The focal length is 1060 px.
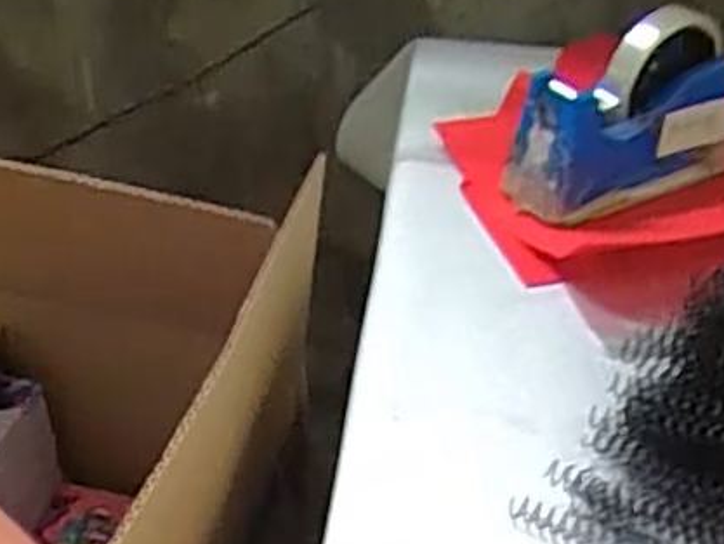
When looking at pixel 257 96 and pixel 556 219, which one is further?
pixel 257 96

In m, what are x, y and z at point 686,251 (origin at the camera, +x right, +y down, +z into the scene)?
(0.195, -0.012, 0.653)

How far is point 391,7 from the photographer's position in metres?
1.074

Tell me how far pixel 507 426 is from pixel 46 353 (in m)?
0.445

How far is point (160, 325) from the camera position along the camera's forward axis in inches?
30.98

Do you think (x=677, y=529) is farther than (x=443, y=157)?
No

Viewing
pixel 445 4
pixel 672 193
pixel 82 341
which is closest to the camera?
pixel 672 193

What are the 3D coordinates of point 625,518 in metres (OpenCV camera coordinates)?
(0.119, 0.112, 0.480)

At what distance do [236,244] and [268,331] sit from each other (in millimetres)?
110

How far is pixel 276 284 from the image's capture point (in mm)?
585

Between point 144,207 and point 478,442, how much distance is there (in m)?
0.260

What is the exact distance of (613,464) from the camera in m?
0.498

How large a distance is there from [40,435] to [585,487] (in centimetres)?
47.7

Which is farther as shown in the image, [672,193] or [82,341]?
[82,341]

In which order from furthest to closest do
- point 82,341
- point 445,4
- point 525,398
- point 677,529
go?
1. point 445,4
2. point 82,341
3. point 525,398
4. point 677,529

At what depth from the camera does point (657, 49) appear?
69.5 cm

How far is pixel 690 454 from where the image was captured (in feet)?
1.615

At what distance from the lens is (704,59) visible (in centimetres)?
70.9

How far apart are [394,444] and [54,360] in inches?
16.27

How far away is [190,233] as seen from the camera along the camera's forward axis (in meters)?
0.675

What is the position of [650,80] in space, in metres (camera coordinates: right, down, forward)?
(0.184, -0.122, 0.701)

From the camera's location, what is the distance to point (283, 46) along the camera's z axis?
1.084 meters

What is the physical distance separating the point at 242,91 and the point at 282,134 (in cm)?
10.0
